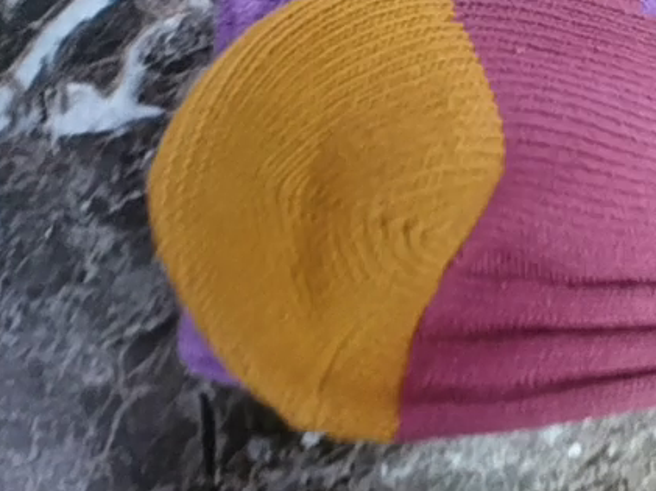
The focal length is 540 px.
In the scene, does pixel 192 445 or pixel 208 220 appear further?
pixel 192 445

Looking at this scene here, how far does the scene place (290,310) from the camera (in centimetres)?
7.0

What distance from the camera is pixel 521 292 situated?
0.08 meters

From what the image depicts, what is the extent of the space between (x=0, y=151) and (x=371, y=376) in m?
0.07

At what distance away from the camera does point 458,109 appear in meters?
0.07

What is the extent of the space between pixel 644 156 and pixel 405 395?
53mm

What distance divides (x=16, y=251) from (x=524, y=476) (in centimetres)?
10.3

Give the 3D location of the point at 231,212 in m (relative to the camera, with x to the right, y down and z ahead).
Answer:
(-0.012, -0.004, 0.066)

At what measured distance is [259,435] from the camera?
8.9 cm

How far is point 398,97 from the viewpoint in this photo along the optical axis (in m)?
0.07

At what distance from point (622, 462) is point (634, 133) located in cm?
6.9

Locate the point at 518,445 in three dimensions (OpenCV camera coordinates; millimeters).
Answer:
(36, 38, 93)

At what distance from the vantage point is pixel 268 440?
0.09m

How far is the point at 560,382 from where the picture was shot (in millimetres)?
76

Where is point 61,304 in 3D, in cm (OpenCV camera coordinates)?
(-4.6, 1.0, 8.5)

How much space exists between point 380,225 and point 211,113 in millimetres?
26

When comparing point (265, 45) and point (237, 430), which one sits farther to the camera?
point (237, 430)

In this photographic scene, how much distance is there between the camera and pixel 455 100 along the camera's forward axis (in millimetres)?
70

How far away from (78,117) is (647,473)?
0.438 feet

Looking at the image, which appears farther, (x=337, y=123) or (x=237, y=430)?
(x=237, y=430)

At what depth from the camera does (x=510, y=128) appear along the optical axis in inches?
2.80
